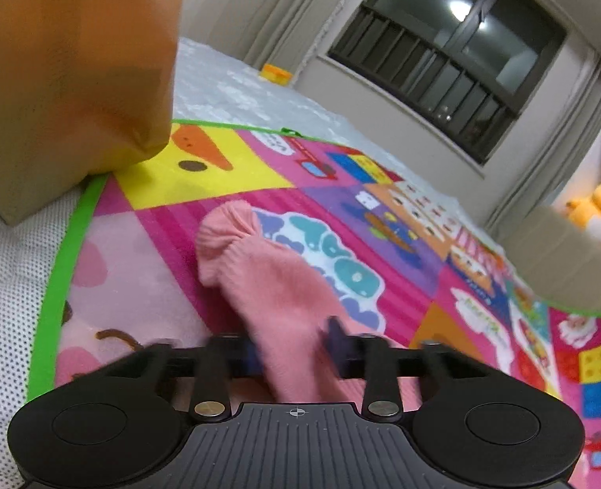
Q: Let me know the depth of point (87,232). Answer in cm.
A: 14.0 cm from the camera.
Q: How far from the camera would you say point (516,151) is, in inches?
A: The depth is 62.9 in.
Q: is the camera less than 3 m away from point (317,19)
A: yes
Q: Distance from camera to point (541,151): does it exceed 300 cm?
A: no
